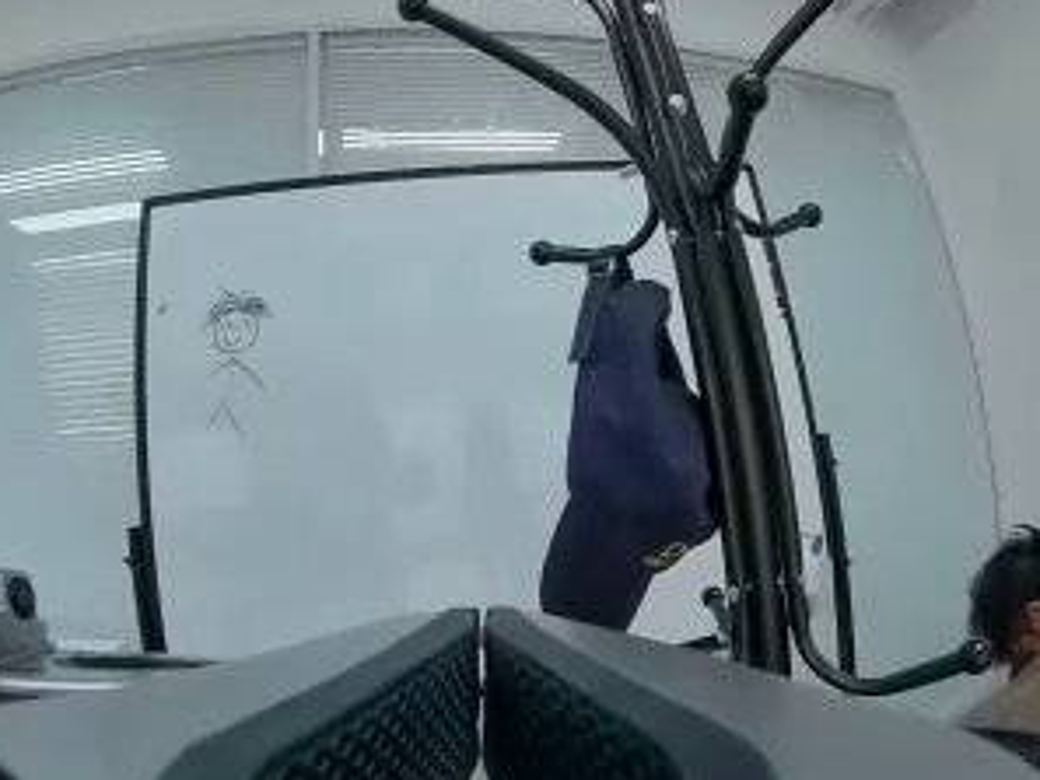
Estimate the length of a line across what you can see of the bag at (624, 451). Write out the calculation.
Physical span ≈ 8.8 cm
Edge pixels: (569, 444), (708, 463)
Apparent span = √((708 - 569)² + (463 - 444)²) = 140 px
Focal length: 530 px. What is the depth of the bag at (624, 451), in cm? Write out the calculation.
Distance from the camera = focal length · physical span / apparent span = 530 · 8.8 / 140 = 33.3 cm
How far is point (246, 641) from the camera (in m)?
0.726
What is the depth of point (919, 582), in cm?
137.4
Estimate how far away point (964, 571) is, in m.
1.419
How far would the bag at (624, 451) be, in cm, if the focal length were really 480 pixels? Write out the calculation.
Distance from the camera = focal length · physical span / apparent span = 480 · 8.8 / 140 = 30.2 cm
